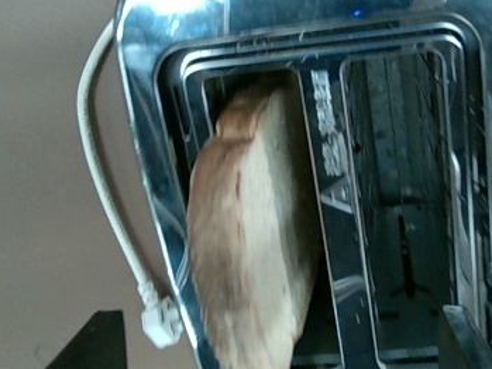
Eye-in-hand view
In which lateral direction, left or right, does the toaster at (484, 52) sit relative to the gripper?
Right
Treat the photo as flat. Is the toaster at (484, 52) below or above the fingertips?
Above
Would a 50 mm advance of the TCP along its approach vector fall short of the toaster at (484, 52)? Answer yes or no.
No
